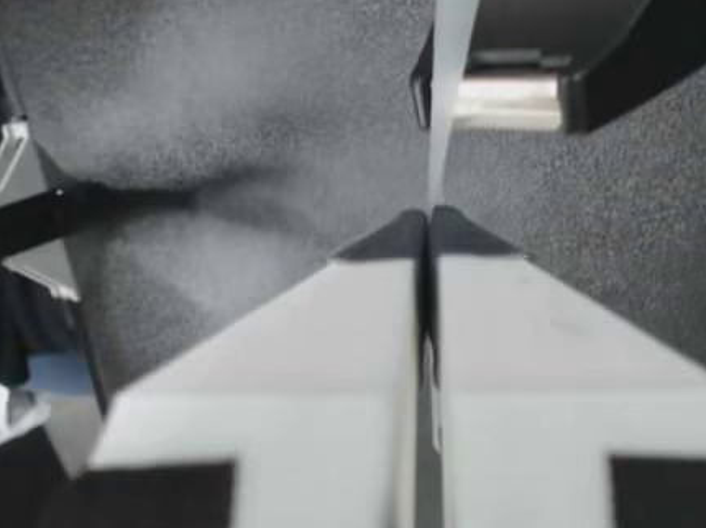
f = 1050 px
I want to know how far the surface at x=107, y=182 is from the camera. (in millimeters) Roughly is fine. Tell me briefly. 380 millimetres.
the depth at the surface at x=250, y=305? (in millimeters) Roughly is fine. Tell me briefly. 347 millimetres or so.
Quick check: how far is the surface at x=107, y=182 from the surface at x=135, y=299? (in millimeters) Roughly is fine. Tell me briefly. Somewhere around 45 millimetres.
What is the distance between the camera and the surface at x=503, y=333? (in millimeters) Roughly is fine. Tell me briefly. 78 millimetres, roughly.
